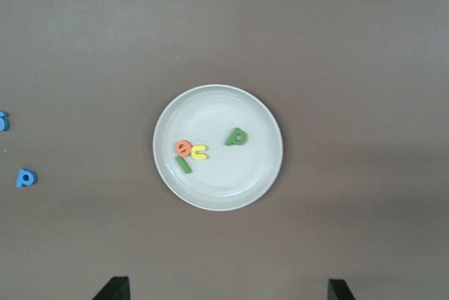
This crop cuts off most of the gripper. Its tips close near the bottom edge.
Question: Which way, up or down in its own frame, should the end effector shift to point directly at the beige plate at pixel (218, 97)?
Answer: Up

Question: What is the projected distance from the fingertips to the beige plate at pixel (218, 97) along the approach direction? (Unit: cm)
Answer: About 36.5 centimetres

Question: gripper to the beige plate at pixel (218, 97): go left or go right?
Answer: Left

